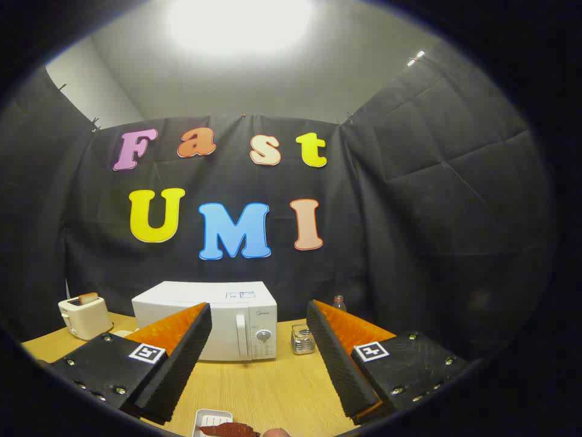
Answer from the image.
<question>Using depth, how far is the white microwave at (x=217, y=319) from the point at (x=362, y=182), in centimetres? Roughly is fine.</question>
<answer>93 cm</answer>
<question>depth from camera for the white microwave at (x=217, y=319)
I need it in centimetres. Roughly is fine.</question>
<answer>40 cm</answer>
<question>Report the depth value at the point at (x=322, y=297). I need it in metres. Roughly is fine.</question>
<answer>0.92 m</answer>
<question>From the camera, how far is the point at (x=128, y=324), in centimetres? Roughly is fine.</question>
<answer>52 cm</answer>
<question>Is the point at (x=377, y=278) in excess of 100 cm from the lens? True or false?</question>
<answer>false</answer>
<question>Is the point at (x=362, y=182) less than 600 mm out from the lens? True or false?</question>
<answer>false</answer>
